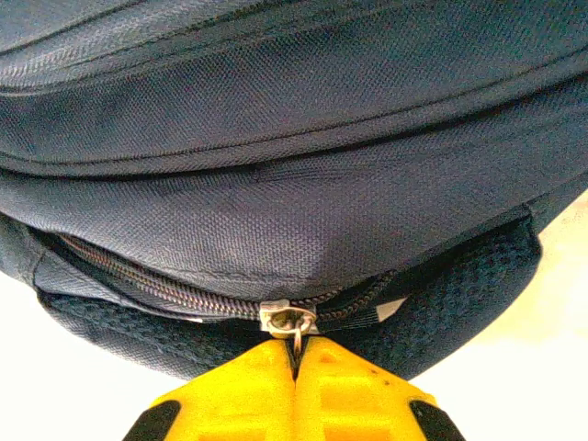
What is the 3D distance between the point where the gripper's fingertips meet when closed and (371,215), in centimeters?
4.2

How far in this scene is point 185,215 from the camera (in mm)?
96

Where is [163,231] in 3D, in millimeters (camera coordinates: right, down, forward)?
(-35, 2, 98)

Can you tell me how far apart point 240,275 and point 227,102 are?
4.5 centimetres

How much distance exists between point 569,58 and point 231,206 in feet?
0.290

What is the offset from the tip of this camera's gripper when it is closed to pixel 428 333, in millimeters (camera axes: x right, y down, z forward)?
(42, -1, 22)

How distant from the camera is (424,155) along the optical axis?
0.301 feet

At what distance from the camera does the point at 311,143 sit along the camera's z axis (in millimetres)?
89

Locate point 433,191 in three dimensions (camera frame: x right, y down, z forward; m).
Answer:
(0.036, -0.009, 0.093)

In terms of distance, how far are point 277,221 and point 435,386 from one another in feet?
0.336

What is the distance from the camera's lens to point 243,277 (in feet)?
0.327

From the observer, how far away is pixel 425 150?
0.299 feet

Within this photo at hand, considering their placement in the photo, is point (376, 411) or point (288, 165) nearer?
point (376, 411)

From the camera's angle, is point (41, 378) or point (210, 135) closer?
point (210, 135)

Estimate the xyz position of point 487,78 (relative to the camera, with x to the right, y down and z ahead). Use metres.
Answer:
(0.045, -0.034, 0.083)

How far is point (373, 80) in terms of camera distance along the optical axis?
0.274ft

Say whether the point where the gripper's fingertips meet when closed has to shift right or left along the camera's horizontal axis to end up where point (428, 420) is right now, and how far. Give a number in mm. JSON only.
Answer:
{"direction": "right", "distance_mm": 21}

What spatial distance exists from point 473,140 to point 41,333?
19.9 centimetres

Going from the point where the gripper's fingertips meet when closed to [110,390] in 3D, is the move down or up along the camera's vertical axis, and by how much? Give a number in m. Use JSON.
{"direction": "down", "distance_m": 0.041}

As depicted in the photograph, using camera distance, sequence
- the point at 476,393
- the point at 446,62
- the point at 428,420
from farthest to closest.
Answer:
the point at 476,393
the point at 446,62
the point at 428,420

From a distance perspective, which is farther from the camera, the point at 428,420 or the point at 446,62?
the point at 446,62

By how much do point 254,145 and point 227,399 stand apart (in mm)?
56

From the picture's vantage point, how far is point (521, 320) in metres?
0.140

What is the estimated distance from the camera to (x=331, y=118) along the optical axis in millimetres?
85

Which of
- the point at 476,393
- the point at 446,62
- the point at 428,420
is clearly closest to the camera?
the point at 428,420

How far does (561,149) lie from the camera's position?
3.69 inches
